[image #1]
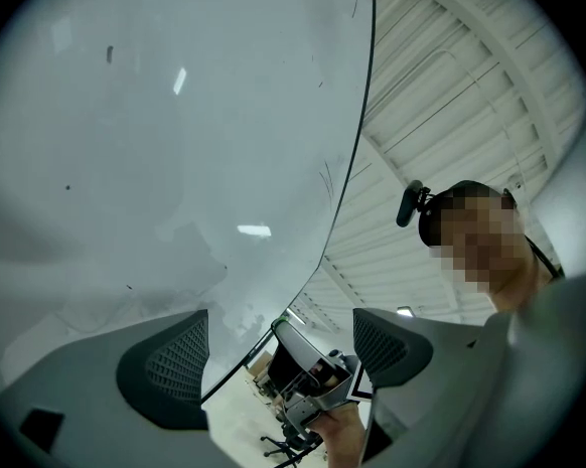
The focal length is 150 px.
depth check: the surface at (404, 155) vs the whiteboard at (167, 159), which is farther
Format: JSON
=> {"estimate": "surface at (404, 155)"}
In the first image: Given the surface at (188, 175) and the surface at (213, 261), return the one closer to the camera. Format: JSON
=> {"estimate": "surface at (188, 175)"}
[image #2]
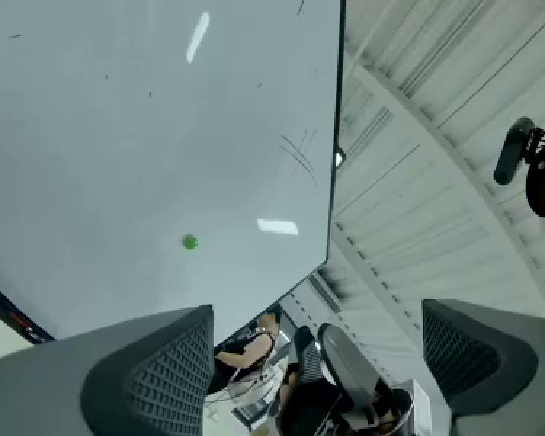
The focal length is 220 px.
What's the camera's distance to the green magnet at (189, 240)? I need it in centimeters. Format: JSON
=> {"estimate_cm": 52.3}
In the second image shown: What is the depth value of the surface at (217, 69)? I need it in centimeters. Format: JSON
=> {"estimate_cm": 36.7}
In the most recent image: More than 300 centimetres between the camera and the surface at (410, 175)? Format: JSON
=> {"estimate": false}
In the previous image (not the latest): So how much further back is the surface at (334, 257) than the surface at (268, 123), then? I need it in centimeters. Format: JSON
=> {"estimate_cm": 263.2}
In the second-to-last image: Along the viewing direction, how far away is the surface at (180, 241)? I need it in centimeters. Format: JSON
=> {"estimate_cm": 10.8}
